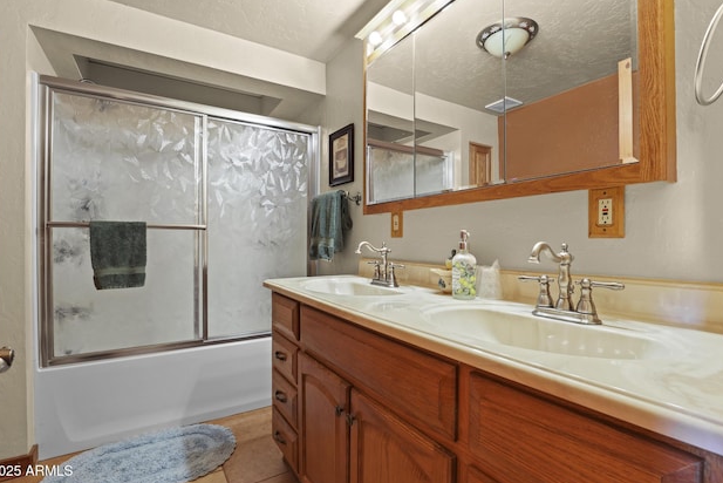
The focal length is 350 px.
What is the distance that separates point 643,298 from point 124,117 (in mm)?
2414

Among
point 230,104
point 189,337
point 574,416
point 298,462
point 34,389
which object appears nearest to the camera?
point 574,416

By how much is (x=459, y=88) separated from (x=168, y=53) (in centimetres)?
161

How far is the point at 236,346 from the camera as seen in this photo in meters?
2.16

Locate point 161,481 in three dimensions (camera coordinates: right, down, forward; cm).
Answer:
(-85, 102, 147)

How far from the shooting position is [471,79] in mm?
1270

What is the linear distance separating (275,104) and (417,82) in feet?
5.07

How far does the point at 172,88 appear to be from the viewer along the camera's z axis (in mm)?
2817

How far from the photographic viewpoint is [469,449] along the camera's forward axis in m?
0.61

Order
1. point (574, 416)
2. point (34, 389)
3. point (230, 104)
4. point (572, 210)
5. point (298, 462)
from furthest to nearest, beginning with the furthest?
point (230, 104) > point (34, 389) > point (298, 462) > point (572, 210) > point (574, 416)

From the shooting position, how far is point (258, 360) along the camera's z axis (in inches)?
87.6

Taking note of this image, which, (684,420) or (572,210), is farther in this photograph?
(572,210)

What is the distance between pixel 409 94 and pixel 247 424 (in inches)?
78.3

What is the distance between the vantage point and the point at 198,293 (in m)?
2.12

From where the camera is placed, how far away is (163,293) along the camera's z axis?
2.05 metres

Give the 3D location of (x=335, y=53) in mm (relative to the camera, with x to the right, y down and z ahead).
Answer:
(-166, -1214, 2238)

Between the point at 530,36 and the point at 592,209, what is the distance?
1.91 ft

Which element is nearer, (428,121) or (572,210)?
(572,210)

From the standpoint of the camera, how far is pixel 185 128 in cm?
208

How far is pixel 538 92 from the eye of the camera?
1054 mm

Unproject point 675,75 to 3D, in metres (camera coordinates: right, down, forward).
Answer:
(0.73, -0.38, 0.80)

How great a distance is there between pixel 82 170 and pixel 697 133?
8.04 feet

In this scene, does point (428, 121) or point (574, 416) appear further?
point (428, 121)
